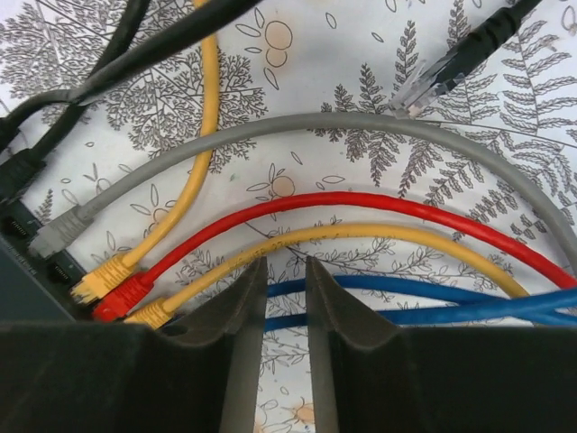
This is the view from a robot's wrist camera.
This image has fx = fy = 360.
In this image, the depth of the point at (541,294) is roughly 14.3 centimeters.
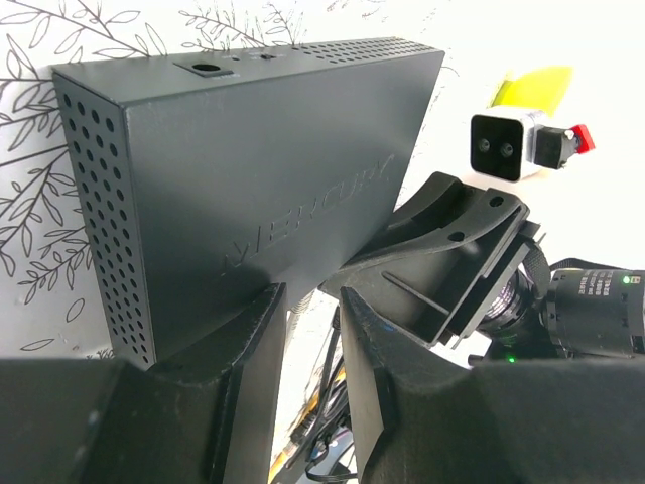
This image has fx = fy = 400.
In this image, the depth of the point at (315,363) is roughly 34.4 centimeters.
